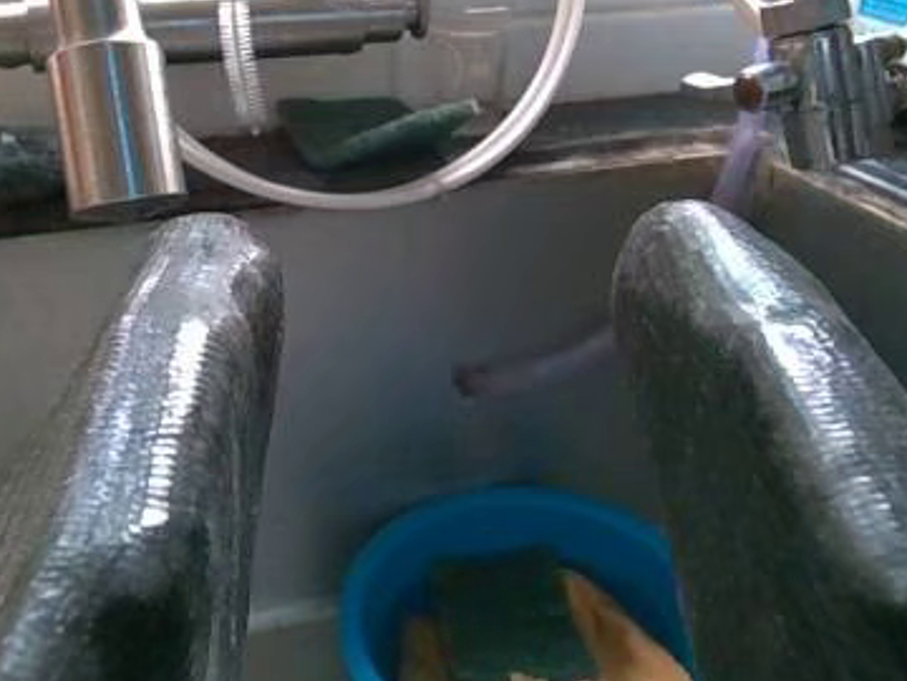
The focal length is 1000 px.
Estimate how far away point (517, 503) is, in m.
0.476
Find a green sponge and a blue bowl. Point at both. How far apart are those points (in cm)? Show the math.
Green sponge: at (502, 609), depth ≈ 44.8 cm
Blue bowl: at (598, 538), depth ≈ 46.5 cm
Gap in the image plane ≈ 5.4 cm
Depth gap = 46.5 − 44.8 = 1.7 cm
Straight-line distance = √(gap in the image plane² + depth gap²) = √(5.4² + 1.7²) = 5.7 cm
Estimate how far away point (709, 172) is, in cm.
46.0
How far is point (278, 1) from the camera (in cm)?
40.0
